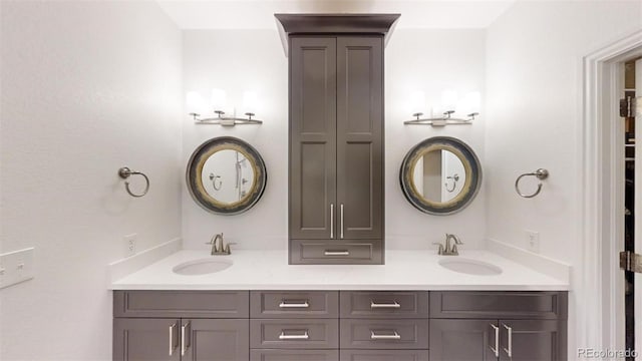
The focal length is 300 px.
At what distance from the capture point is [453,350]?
1.58 m

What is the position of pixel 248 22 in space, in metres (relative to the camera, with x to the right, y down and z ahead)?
(-0.55, -1.20, 2.27)

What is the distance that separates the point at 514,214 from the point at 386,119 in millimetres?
1111

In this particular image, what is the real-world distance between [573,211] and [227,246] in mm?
2153

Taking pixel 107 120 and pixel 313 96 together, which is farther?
pixel 313 96

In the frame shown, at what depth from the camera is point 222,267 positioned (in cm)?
215

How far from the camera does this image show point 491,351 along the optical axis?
5.17ft

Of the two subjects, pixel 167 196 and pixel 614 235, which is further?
pixel 167 196

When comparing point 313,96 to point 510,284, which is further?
point 313,96

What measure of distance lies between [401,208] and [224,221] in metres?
1.41

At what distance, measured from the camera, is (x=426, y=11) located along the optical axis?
6.93 ft

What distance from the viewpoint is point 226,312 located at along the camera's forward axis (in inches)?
62.6

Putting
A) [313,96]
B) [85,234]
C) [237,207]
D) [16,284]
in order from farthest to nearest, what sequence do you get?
[237,207] → [313,96] → [85,234] → [16,284]

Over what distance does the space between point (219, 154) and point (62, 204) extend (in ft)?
3.70

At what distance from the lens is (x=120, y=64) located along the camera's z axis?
1644mm

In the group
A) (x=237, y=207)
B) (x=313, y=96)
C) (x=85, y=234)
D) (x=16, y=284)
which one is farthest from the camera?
(x=237, y=207)

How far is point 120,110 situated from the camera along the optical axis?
164 cm

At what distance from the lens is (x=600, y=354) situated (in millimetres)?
1479

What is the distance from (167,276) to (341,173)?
3.91 feet

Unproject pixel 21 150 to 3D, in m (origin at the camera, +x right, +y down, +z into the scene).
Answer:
(-1.10, -0.11, 1.10)

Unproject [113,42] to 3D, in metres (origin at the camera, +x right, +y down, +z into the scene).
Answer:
(-1.10, -0.74, 1.59)

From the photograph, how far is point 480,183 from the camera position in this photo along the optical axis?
227 centimetres

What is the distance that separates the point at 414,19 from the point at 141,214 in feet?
7.61
